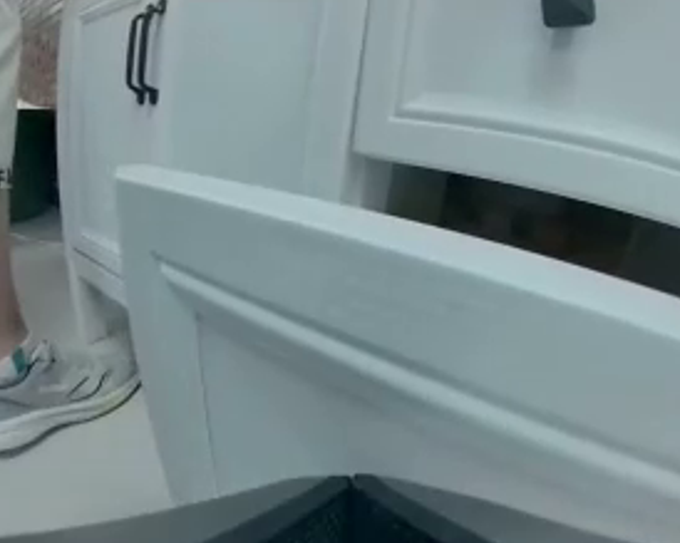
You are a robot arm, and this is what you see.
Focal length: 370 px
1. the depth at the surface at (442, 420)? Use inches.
roughly 3.9 inches
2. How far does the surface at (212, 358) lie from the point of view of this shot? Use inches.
roughly 5.6 inches
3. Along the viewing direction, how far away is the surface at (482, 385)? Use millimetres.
roughly 93 millimetres
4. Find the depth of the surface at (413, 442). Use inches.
roughly 4.1 inches
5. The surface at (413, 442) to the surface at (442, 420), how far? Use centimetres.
roughly 1.4 centimetres
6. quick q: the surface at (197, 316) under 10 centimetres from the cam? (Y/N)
N
